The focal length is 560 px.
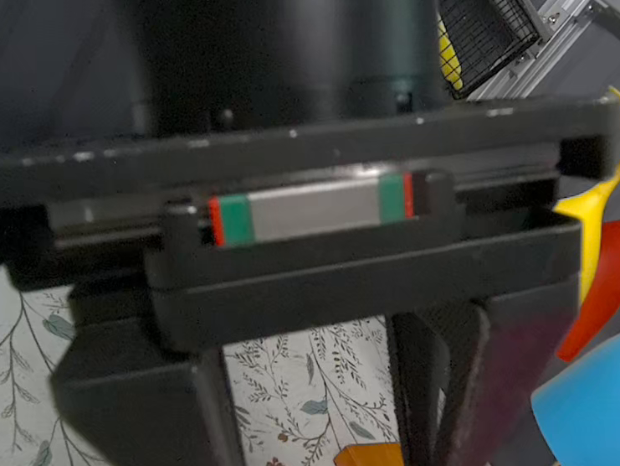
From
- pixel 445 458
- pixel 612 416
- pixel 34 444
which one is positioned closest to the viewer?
pixel 445 458

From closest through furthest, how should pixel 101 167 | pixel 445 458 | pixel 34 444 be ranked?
pixel 101 167, pixel 445 458, pixel 34 444

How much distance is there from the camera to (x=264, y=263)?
8.1 cm

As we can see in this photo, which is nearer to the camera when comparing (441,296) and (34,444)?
(441,296)

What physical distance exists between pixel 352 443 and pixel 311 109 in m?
0.450

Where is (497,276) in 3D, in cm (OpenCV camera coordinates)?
(3.1, 0.7, 8.9)

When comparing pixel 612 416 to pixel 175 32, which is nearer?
pixel 175 32

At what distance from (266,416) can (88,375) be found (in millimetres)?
381

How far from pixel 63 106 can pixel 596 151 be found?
0.524m

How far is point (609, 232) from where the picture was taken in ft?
1.409

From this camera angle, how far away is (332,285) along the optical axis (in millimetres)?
84

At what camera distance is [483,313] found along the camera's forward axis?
0.308 ft

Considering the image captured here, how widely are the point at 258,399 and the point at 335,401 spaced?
97 millimetres

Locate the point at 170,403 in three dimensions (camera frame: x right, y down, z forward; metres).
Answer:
(-0.020, 0.024, 0.085)

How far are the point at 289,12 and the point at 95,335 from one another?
0.056 m

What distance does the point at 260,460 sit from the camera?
0.407 metres

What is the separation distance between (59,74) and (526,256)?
507 mm

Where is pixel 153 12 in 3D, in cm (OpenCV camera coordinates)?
(-2.1, -2.8, 8.6)

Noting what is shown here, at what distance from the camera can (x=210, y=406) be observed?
88mm

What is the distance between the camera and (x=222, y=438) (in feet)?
0.313

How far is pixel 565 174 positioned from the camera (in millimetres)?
93

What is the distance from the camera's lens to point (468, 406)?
0.104 meters

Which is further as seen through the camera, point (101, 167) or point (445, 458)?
point (445, 458)
